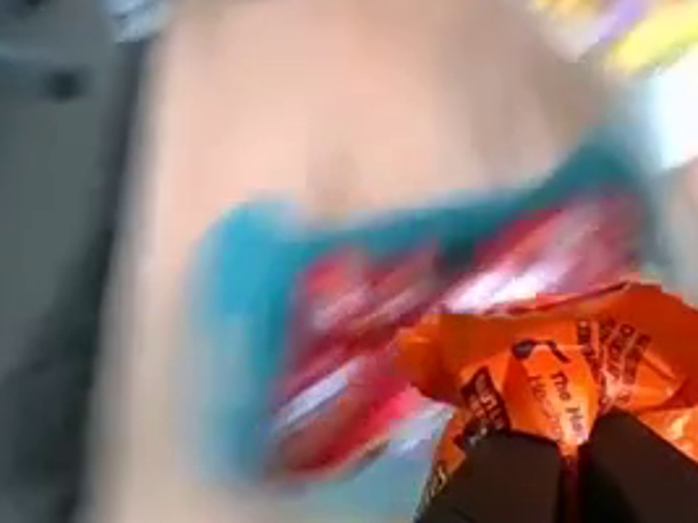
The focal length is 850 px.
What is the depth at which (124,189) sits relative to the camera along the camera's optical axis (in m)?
0.55

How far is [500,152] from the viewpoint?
480mm

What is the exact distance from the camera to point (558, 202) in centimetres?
39.9

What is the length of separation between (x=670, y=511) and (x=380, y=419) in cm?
29.2

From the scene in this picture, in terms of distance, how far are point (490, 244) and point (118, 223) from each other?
9.54 inches

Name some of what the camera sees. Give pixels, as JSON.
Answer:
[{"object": "orange candy packet", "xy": [584, 367]}]

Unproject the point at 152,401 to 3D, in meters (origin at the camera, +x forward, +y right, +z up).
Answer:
(0.451, -0.097, -0.071)

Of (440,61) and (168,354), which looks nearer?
(168,354)

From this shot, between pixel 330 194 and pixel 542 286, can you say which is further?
pixel 330 194

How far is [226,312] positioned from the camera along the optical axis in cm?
38.5

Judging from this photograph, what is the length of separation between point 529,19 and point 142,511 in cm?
36.6

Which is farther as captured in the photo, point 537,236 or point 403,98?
point 403,98

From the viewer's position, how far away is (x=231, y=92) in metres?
0.57

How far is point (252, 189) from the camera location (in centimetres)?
51.7

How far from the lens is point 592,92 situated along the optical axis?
48.7 centimetres

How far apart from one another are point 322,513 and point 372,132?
0.766 ft

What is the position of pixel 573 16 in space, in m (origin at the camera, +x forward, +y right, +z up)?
(0.486, 0.133, 0.144)

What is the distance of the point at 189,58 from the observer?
0.60 m
